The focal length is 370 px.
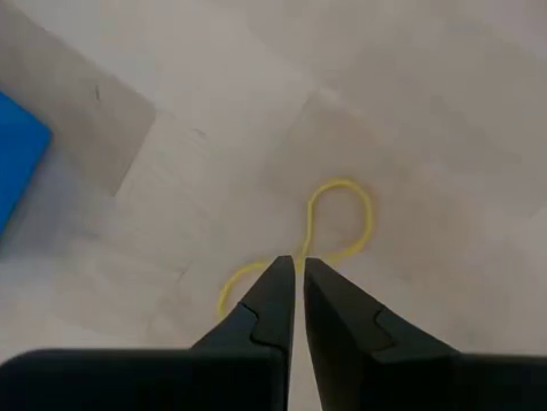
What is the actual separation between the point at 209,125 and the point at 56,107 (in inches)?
2.92

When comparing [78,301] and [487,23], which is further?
[78,301]

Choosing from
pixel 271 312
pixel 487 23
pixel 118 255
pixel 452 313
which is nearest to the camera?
pixel 271 312

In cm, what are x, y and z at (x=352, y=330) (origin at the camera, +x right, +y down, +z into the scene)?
(1.4, 2.2, 6.6)

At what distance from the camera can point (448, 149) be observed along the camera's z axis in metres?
0.15

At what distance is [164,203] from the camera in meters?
0.17

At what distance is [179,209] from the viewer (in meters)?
0.17

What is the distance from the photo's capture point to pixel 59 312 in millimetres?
193

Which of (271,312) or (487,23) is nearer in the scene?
(271,312)

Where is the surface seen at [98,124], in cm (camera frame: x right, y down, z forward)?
(-8.0, -3.7, 16.8)

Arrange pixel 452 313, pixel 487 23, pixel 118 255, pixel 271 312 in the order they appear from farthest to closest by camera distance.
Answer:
pixel 118 255 → pixel 452 313 → pixel 487 23 → pixel 271 312

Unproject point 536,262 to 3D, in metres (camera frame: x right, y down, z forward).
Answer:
(0.106, 0.023, 0.151)

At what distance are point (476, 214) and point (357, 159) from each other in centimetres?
5.2

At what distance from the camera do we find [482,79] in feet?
0.46

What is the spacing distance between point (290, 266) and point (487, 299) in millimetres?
106

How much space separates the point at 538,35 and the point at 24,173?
21.8 centimetres

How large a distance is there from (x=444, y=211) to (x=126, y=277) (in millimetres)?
149

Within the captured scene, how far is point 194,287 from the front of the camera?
0.582 feet

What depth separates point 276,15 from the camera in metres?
0.15

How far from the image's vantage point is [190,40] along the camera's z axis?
0.15m

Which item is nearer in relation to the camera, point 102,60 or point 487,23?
point 487,23

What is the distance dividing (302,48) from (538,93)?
0.294 ft

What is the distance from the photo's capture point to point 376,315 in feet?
0.23
